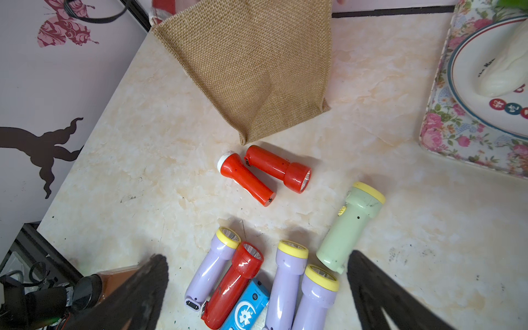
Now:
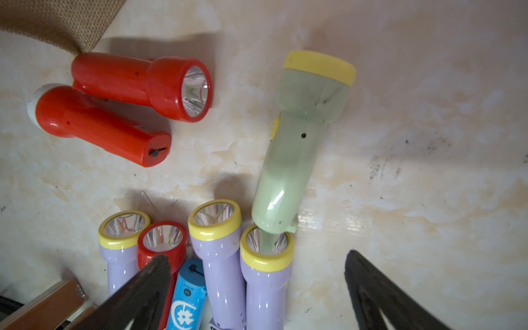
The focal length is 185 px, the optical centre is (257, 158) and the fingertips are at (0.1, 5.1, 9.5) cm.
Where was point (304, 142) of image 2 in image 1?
[358, 221]
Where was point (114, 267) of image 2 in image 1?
[214, 258]
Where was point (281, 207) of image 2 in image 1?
[339, 252]
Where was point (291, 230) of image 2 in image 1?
[339, 270]
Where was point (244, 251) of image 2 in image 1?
[311, 272]
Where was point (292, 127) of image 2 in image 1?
[353, 211]
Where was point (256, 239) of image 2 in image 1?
[317, 270]
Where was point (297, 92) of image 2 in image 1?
[359, 197]
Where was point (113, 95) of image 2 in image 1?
[262, 167]
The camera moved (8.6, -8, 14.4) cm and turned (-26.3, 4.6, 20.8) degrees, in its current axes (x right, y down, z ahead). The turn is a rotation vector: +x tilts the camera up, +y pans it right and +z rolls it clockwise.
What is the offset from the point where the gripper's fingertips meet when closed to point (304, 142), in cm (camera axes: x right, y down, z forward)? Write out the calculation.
Match in image 1: (358, 221)
Lens distortion: small, but non-square pixels can throw off triangulation
Estimated depth ≈ 12.2 cm
Right of the camera = (x - centre x) × depth / focal length = (304 - 257) × 12.2 / 185 = 3.1 cm
Down from the camera = (y - centre y) × depth / focal length = (142 - 158) × 12.2 / 185 = -1.1 cm
From the fingertips = (right, down, depth) - fingertips = (3.1, -1.1, 12.2) - (0.1, 5.1, 9.5) = (3.0, -6.2, 2.7) cm
Between the fingers? no
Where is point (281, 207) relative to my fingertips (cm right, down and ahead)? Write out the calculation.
Match in image 1: (339, 252)
Lens distortion: small, but non-square pixels can throw off triangulation
Estimated depth ≈ 13.7 cm
Right of the camera ≈ 1.8 cm
Down from the camera ≈ 3.3 cm
From the fingertips = (right, down, depth) - fingertips = (1.8, 3.3, 13.7) - (0.1, 5.1, 9.5) = (1.7, -1.8, 4.2) cm
Between the fingers? no
